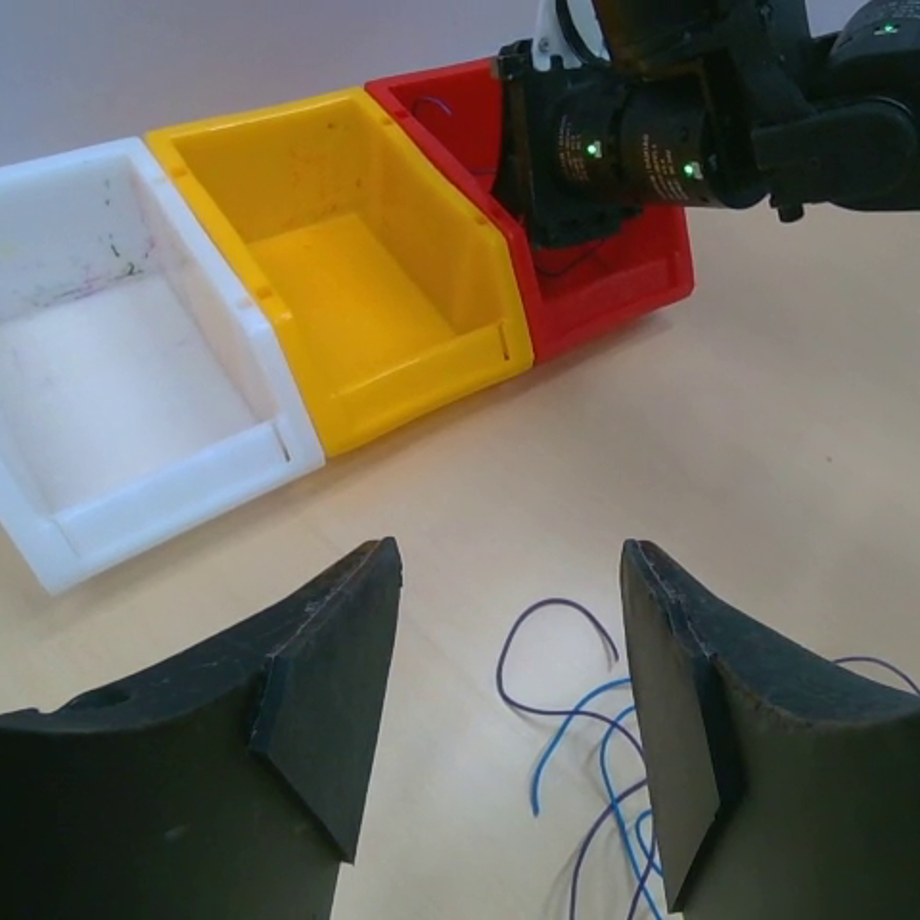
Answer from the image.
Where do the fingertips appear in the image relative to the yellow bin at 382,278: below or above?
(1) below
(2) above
1

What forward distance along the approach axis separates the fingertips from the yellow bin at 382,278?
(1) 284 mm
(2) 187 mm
1

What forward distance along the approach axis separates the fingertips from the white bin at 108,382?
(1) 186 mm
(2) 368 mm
1

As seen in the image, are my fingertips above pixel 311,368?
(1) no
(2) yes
1

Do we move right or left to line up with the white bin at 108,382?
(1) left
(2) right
1

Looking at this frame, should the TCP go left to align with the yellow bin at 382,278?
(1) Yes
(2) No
1

